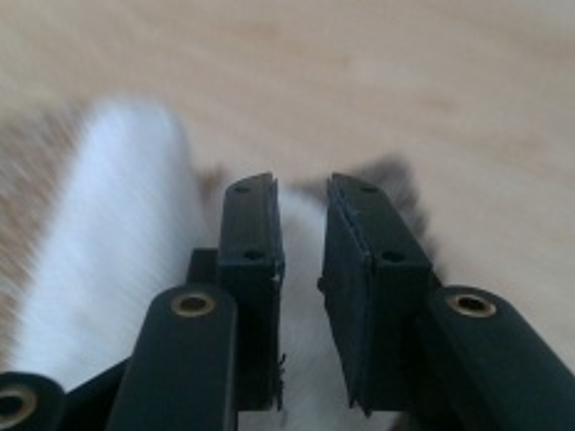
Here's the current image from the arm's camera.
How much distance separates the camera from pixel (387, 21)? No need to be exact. 10 inches
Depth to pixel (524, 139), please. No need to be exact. 8 inches
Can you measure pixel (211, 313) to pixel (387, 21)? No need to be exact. 9 inches
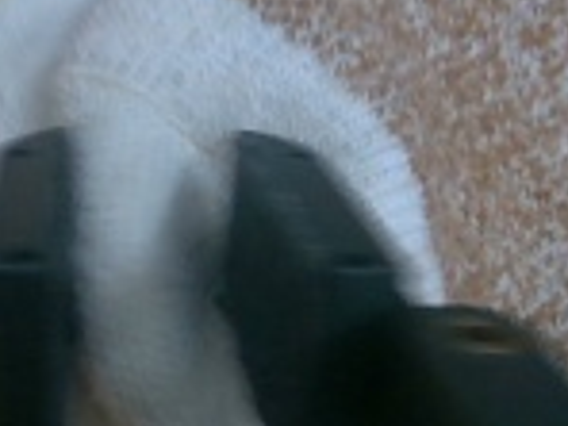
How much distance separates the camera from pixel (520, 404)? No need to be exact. 3 inches
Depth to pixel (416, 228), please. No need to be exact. 5 inches
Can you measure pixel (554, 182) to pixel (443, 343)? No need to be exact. 3 inches
